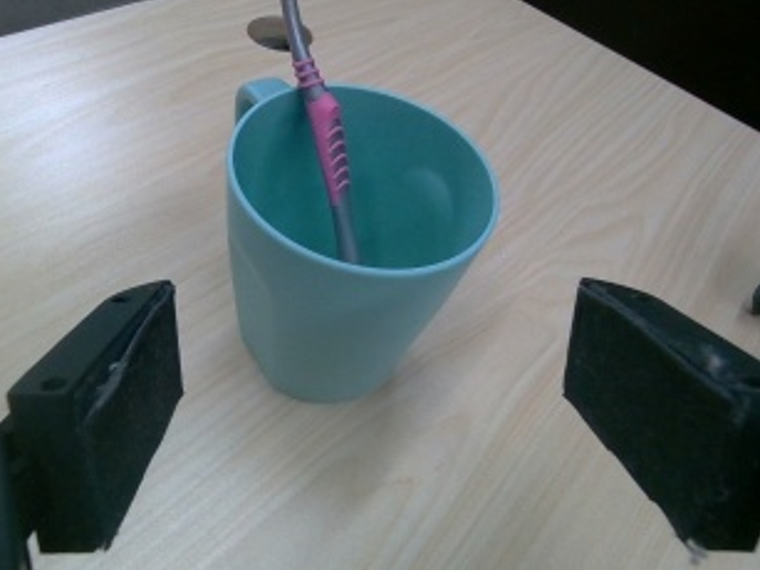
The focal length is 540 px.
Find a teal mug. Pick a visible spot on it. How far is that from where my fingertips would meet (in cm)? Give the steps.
Where the fingertips would meet: pixel (367, 313), depth ~ 11.4 cm
Teal mug: pixel (335, 315), depth ~ 16.2 cm
Forward = object depth - fingertip depth = 16.2 - 11.4 = 4.8 cm
Right of the fingertips ~ -0.6 cm
Down from the fingertips ~ 0.4 cm
Distance = sqrt(forward**2 + right**2 + down**2) = sqrt(4.8**2 + (-0.6)**2 + 0.4**2) = 4.9 cm
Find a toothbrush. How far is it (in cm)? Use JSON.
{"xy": [320, 100], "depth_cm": 18.3}
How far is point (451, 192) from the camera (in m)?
0.198
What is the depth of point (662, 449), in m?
0.075
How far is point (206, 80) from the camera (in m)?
0.351
